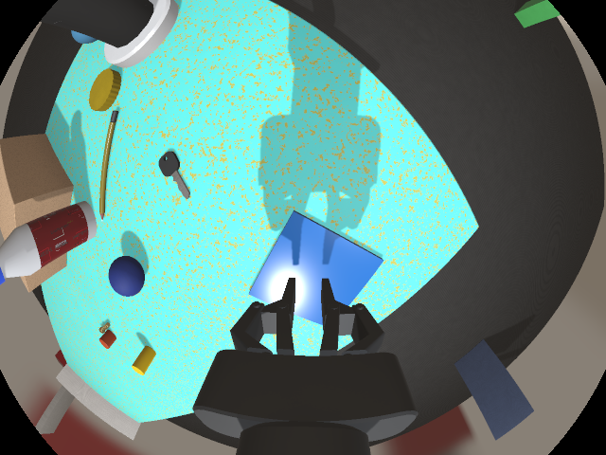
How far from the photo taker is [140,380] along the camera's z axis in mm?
279

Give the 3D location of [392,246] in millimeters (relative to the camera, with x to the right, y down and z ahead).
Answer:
(78, 17, 170)

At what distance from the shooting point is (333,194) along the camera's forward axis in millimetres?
156

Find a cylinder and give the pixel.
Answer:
(144, 360)

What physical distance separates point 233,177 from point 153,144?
0.085 meters

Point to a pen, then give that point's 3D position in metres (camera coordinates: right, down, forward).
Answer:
[106, 162], at (-0.199, -0.066, 0.136)

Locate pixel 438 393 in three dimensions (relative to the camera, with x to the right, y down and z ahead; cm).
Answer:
(162.5, 198.8, 153.7)

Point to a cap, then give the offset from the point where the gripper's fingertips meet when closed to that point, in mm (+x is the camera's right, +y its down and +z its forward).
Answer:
(111, 94), offset (-192, -175, -40)

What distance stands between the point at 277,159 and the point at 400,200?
10.2 centimetres

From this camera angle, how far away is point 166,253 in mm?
172

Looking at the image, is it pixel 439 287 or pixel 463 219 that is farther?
pixel 439 287

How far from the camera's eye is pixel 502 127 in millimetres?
689

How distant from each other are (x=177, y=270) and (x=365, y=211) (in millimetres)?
183

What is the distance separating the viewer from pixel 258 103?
133 millimetres

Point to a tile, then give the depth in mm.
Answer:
(312, 263), 169 mm

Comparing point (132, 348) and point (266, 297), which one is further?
point (132, 348)

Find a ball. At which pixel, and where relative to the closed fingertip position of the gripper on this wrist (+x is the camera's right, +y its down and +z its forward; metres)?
[126,276], offset (-0.172, 0.001, -0.007)

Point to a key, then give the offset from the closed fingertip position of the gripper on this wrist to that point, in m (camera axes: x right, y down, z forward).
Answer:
[172, 171], offset (-0.112, -0.092, -0.006)

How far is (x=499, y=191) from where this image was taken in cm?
80.6

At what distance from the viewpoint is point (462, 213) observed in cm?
16.0

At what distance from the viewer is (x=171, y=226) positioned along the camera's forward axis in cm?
16.3

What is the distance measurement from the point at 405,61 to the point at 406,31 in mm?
189

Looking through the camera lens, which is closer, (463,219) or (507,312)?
(463,219)
